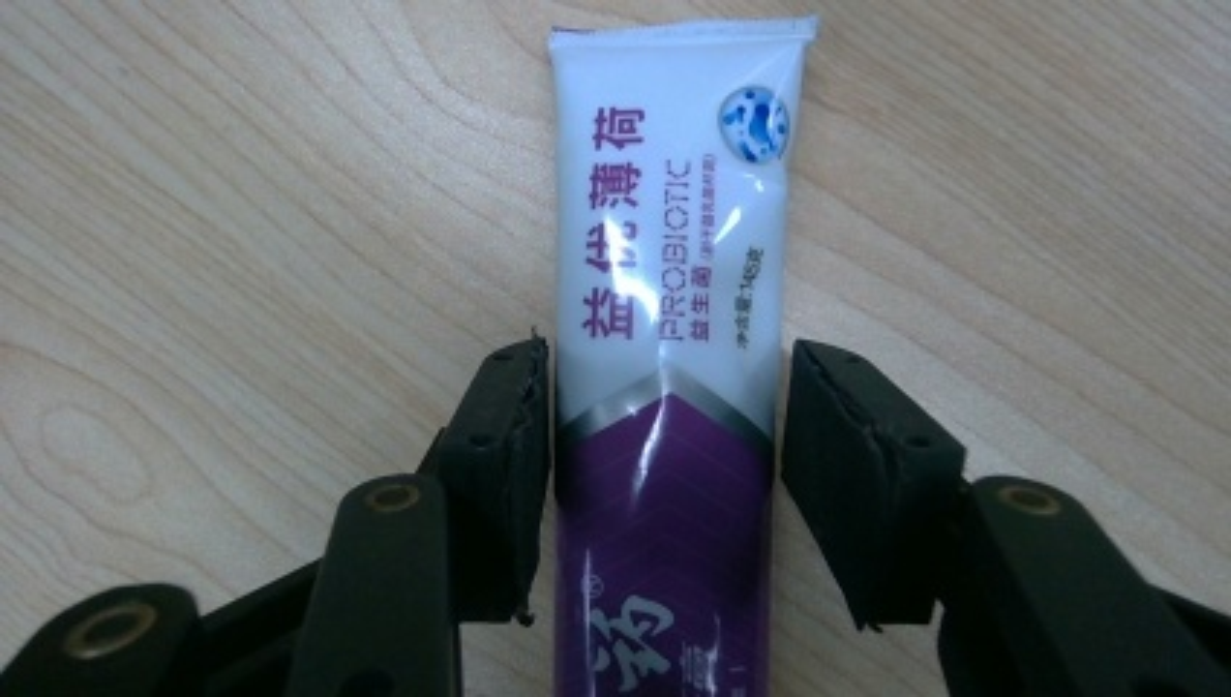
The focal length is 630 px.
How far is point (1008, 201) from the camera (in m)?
0.114
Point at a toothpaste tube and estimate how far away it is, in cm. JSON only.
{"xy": [677, 94], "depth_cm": 10.1}
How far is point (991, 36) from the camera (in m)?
0.115
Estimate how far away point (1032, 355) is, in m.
0.113
